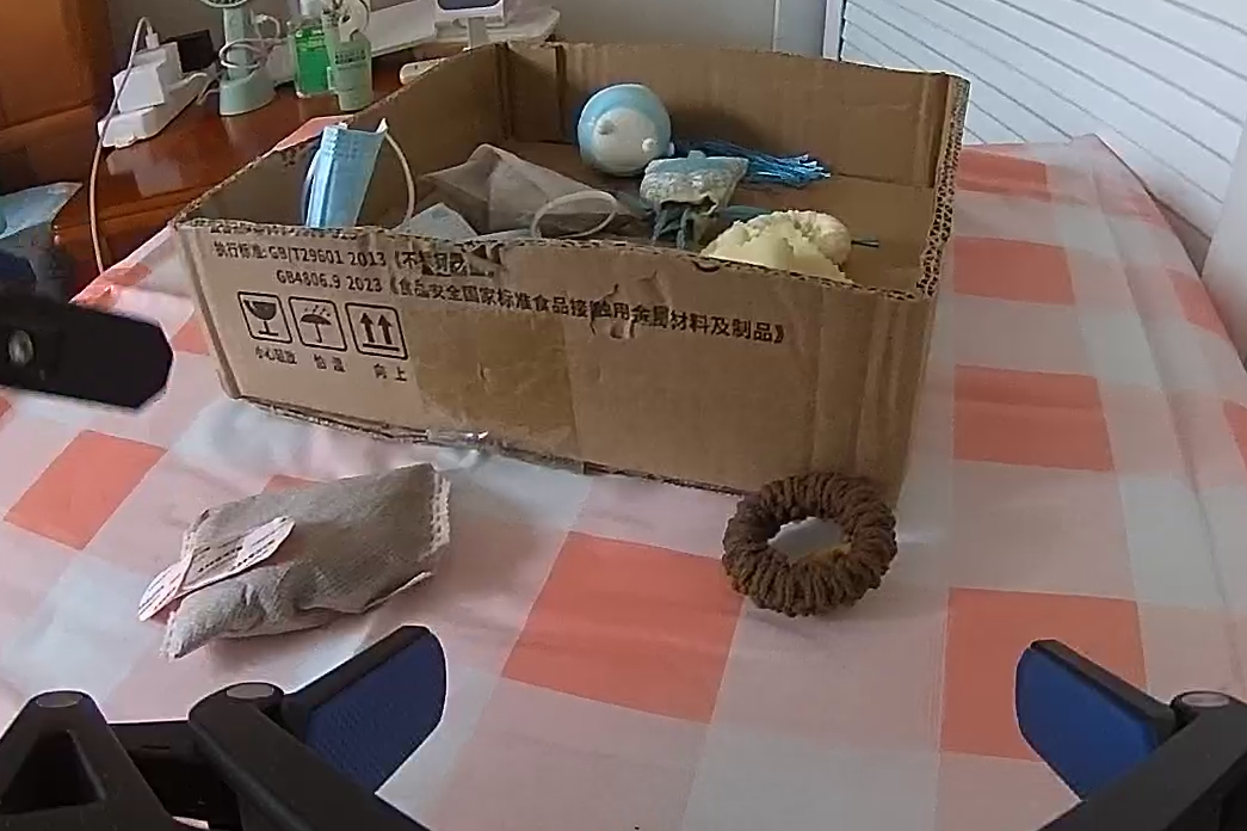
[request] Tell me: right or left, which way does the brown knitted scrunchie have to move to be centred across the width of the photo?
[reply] Left.
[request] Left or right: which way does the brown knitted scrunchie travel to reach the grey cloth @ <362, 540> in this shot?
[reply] Left.
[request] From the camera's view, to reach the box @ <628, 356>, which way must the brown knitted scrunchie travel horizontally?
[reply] Left.
